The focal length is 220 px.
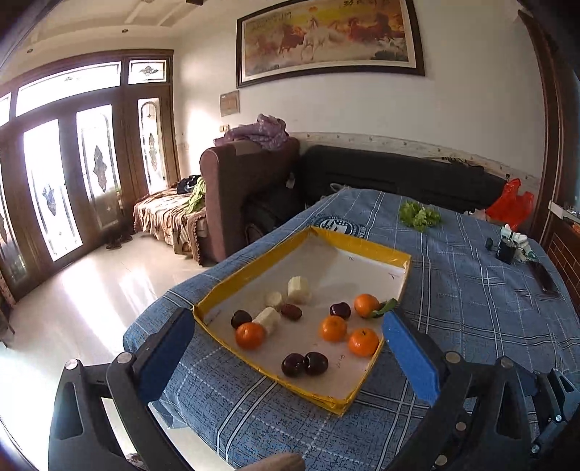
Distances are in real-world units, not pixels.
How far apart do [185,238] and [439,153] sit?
7.331 ft

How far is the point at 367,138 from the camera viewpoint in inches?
65.41

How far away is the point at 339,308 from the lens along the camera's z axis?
29.5cm

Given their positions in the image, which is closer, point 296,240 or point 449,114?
point 296,240

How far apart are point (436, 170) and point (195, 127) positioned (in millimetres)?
2886

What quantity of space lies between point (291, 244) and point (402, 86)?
179.2 centimetres

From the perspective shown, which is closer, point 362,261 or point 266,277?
point 266,277

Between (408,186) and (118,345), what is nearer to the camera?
(118,345)

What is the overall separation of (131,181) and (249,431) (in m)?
3.211

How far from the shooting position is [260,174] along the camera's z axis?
1590mm

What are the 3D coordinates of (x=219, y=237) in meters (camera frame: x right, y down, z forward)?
(-0.507, -0.046, 1.568)

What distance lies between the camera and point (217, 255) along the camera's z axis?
5.514ft

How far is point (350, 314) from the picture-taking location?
299mm

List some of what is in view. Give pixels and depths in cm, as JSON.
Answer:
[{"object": "brown sofa", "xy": [246, 184], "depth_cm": 151.8}, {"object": "yellow-rimmed tray", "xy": [362, 244], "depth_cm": 43.2}]

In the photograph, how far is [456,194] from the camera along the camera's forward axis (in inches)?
49.03

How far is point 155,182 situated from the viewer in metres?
2.736

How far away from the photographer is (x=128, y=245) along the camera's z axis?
82.57 inches

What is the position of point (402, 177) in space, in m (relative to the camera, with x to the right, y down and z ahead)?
(0.837, -0.485, 1.434)
